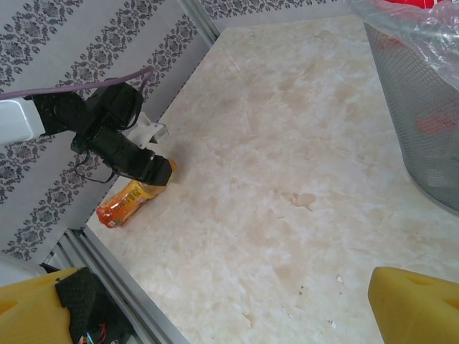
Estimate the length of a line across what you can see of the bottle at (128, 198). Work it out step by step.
Physical size ≈ 5.2 cm
Endpoints: (122, 190), (137, 209)
Size in the image = √((137 − 122)² + (209 − 190)²) = 24 px
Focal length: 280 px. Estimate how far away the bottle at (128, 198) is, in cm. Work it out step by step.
Distance from the camera = focal length × physical size / size in the image = 280 × 5.2 / 24 = 60.7 cm
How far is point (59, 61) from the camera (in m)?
0.654
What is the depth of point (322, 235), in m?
0.402
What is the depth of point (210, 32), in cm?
89.2
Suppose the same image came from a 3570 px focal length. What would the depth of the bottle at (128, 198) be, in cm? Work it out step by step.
Distance from the camera = focal length × physical size / size in the image = 3570 × 5.2 / 24 = 773.5 cm
